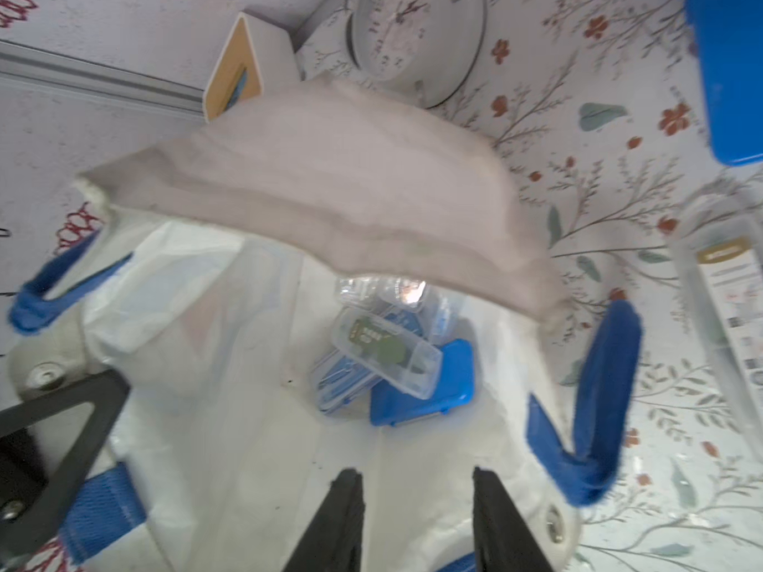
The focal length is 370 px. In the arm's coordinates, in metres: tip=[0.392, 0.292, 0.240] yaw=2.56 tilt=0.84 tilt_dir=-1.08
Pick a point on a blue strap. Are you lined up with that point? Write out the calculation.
Blue strap: pixel (582, 470)
Spot straight below the gripper: (560, 399)
Gap right in the image ~ 0.013 m
Gap up in the image ~ -0.021 m
Image right, in the arm's axes = (cos(yaw), sin(yaw)) = (cos(2.56), sin(2.56)) = (-0.836, 0.549)
Image up, in the arm's axes = (-sin(yaw), cos(yaw)) = (-0.549, -0.836)
Move = gap right * image right + gap up * image up = 0.013 * (-0.836, 0.549) + (-0.021) * (-0.549, -0.836) = (0.001, 0.025) m
New position = tip + move = (0.392, 0.292) + (0.001, 0.025) = (0.393, 0.317) m
Length of the move = sqrt(0.001**2 + 0.025**2) = 0.025 m
Lined up (within 0.02 m)? 0.025 >= 0.02, so no
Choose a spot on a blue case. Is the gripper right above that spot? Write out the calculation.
Blue case: pixel (756, 6)
Spot straight below the gripper: (560, 399)
Gap right in the image ~ 0.044 m
Gap up in the image ~ 0.177 m
Image right, in the arm's axes = (cos(yaw), sin(yaw)) = (cos(2.56), sin(2.56)) = (-0.836, 0.549)
Image up, in the arm's axes = (-sin(yaw), cos(yaw)) = (-0.549, -0.836)
Move = gap right * image right + gap up * image up = 0.044 * (-0.836, 0.549) + 0.177 * (-0.549, -0.836) = (-0.134, -0.124) m
New position = tip + move = (0.392, 0.292) + (-0.134, -0.124) = (0.258, 0.168) m
Length of the move = sqrt((-0.134)**2 + (-0.124)**2) = 0.183 m
Lined up (within 0.02 m)? 0.183 >= 0.02, so no
